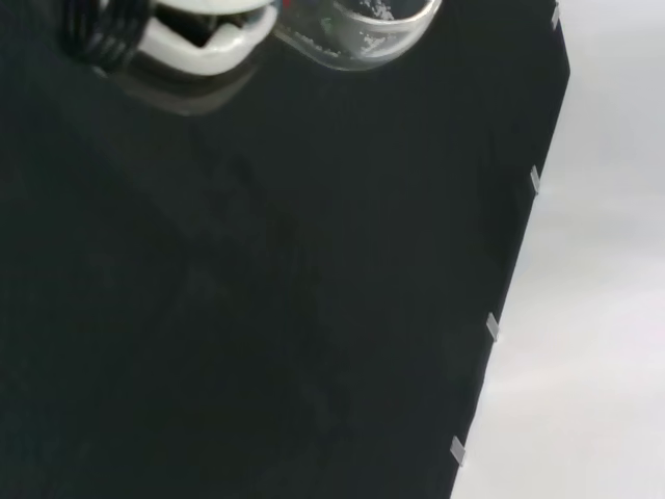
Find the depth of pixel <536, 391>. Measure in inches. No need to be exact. approximately 30 inches
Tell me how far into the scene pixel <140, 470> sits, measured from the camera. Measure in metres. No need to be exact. approximately 0.36 metres
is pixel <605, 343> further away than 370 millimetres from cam yep
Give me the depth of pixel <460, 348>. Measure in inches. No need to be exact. approximately 29 inches
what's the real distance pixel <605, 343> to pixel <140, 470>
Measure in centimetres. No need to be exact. approximately 58 centimetres
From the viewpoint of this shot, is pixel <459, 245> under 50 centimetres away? nope
